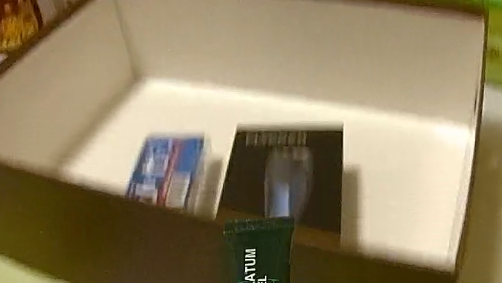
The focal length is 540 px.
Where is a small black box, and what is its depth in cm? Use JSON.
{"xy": [281, 170], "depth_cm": 35.9}
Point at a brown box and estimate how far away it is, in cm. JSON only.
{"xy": [148, 74], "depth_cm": 53.2}
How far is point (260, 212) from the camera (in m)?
0.335
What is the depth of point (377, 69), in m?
0.429
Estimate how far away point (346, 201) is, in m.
0.395
